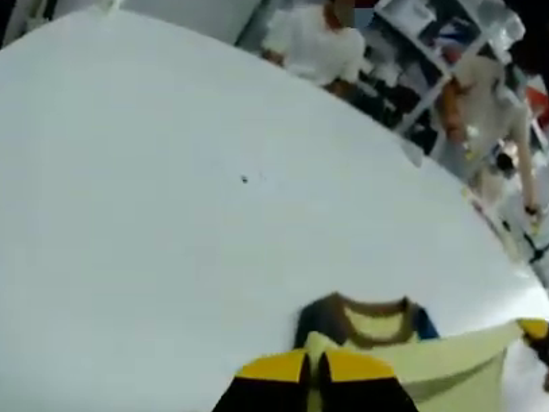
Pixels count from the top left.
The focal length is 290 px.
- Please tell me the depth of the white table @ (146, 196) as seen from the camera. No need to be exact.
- 0.26 metres.
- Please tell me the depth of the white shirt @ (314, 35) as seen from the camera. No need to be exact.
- 1.21 metres.
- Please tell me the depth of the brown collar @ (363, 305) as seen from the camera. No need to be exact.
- 0.30 metres.
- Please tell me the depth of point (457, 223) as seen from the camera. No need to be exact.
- 0.76 metres.
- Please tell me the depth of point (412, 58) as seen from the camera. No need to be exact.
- 2.36 metres.
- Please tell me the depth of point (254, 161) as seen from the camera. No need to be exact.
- 0.40 metres.
